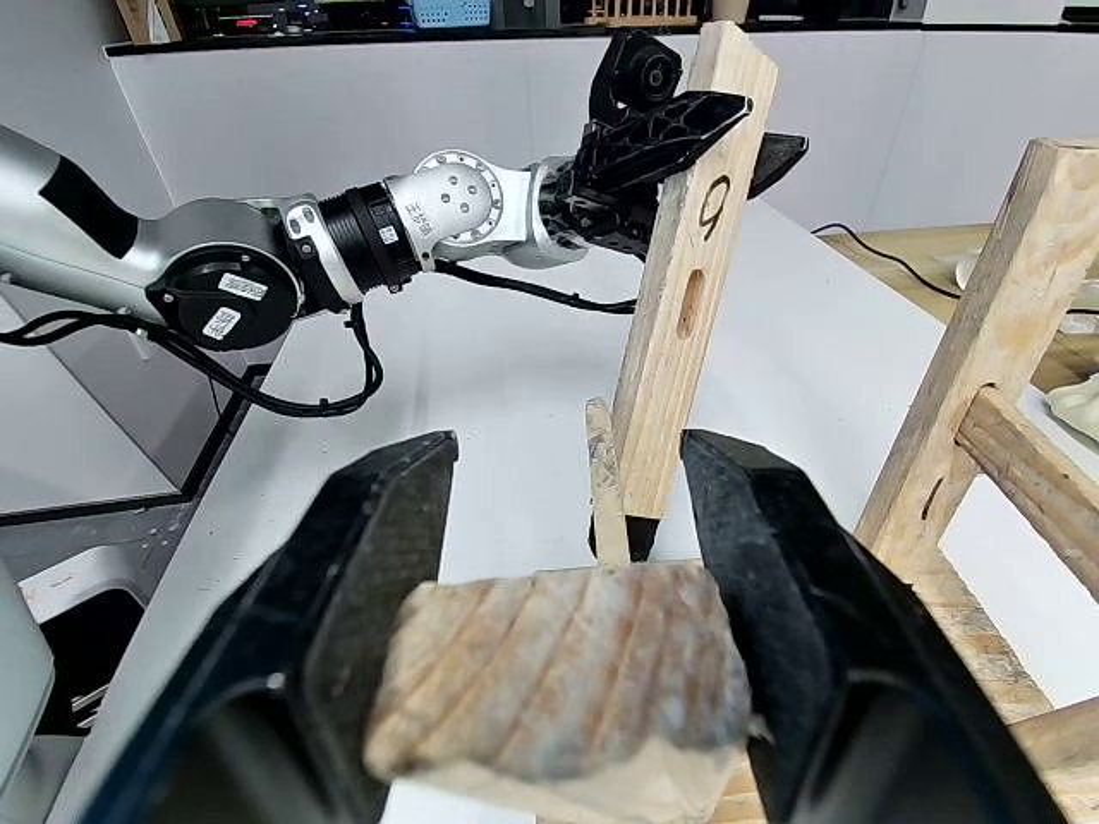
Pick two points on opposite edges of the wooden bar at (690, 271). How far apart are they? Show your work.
Real size ≈ 3.4 cm
Edge pixels: (648, 261), (723, 280)
Apparent size = √((723 − 648)² + (280 − 261)²) = 77 px
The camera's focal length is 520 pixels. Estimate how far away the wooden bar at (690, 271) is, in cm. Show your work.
Distance from the camera = focal length × real size / apparent size = 520 × 3.4 / 77 = 23.0 cm
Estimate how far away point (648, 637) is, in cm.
6.5
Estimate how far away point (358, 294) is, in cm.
32.1
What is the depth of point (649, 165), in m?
0.22
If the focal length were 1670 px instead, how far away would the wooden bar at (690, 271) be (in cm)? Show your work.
Distance from the camera = focal length × real size / apparent size = 1670 × 3.4 / 77 = 73.7 cm
